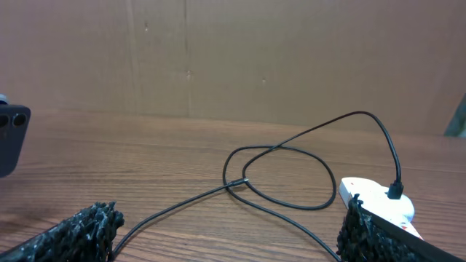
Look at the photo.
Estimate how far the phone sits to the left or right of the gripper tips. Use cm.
left 21.8
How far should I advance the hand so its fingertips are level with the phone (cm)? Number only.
14.8
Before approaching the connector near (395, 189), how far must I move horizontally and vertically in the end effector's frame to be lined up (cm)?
right 19.9, then down 11.3
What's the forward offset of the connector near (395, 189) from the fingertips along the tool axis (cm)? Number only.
15.8
